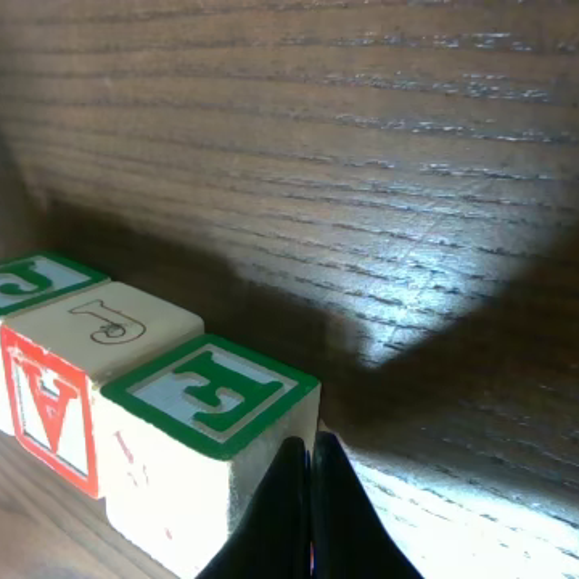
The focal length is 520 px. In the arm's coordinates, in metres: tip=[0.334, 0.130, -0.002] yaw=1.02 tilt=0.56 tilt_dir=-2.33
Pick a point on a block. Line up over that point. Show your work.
Block: pixel (201, 410)
Where the gripper would land: (329, 446)
Gap right in the picture ≈ -0.013 m
Gap up in the picture ≈ 0.015 m
Picture right, in the arm's axes = (cos(yaw), sin(yaw)) = (cos(1.02), sin(1.02)) = (0.523, 0.852)
Picture up, in the arm's axes = (-sin(yaw), cos(yaw)) = (-0.852, 0.523)
Move = gap right × picture right + gap up × picture up = -0.013 × (0.523, 0.852) + 0.015 × (-0.852, 0.523) = (-0.020, -0.003) m
Goal = tip + move = (0.334, 0.130) + (-0.020, -0.003) = (0.314, 0.127) m
Length of the move = √((-0.020)² + (-0.003)²) = 0.02022 m
Lined up already (within 0.02 m)? 0.02022 ≥ 0.02, so no
